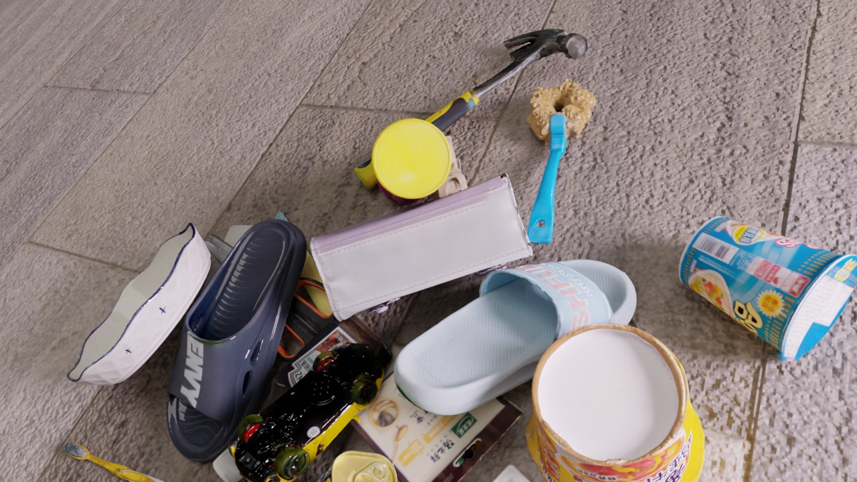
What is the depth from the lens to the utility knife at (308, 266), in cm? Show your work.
Opposite edges: (282, 212), (328, 316)
Physical span parallel to the image plane ~ 13.5 cm
Apparent span = sqrt((328 - 282)**2 + (316 - 212)**2) = 114 px
Focal length ~ 610 px
Distance = focal length * physical span / apparent span = 610 * 13.5 / 114 = 72.2 cm
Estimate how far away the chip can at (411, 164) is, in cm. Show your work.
Opposite edges: (411, 118), (411, 200)
Physical span parallel to the image plane ~ 8.6 cm
Apparent span = 200 - 118 = 82 px
Distance = focal length * physical span / apparent span = 610 * 8.6 / 82 = 64.0 cm
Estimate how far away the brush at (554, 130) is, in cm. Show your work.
Opposite edges: (578, 84), (528, 239)
Physical span parallel to the image plane ~ 18.4 cm
Apparent span = sqrt((578 - 528)**2 + (239 - 84)**2) = 163 px
Distance = focal length * physical span / apparent span = 610 * 18.4 / 163 = 68.9 cm
